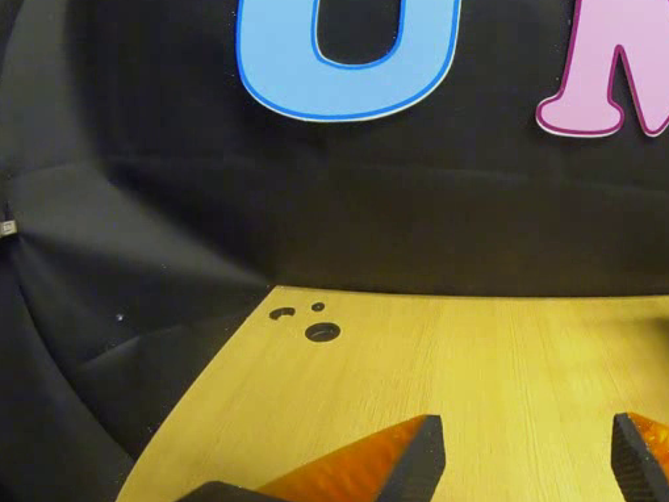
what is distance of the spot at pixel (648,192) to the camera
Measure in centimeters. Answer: 43.4
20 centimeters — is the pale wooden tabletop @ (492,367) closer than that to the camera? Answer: No
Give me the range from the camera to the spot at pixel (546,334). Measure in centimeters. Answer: 51.6
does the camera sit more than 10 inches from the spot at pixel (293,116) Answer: Yes
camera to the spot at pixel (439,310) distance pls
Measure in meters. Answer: 0.616
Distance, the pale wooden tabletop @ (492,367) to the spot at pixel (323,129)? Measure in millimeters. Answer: 392
